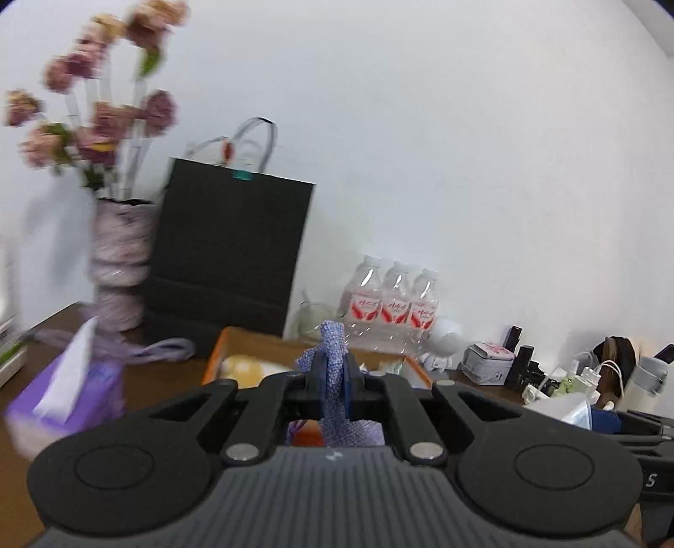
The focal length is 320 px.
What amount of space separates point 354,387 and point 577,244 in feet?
3.011

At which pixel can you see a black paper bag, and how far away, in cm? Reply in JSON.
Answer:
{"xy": [228, 252], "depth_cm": 48.2}

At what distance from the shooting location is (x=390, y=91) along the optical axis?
0.548 m

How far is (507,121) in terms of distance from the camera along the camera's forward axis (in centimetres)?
59.2

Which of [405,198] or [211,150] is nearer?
[211,150]

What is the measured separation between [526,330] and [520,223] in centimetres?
29.4

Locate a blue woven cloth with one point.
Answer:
(335, 346)

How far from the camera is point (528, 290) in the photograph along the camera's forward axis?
70.6 centimetres

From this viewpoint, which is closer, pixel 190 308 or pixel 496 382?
pixel 190 308

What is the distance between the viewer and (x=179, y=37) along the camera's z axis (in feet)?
1.479

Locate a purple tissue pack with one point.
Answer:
[67, 396]

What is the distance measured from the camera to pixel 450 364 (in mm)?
662

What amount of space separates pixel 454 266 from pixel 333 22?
0.596 metres

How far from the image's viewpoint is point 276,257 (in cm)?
49.3

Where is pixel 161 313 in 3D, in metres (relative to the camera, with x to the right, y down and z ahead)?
(-0.298, 0.053, 0.477)

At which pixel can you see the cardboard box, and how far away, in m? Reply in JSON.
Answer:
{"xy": [253, 342], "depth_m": 0.497}

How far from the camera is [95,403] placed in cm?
22.7

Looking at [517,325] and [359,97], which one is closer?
[359,97]

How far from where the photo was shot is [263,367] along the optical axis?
44.2 centimetres

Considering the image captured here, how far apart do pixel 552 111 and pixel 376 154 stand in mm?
533

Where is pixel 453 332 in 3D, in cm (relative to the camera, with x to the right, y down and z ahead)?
(24.5, 10.3, 62.3)
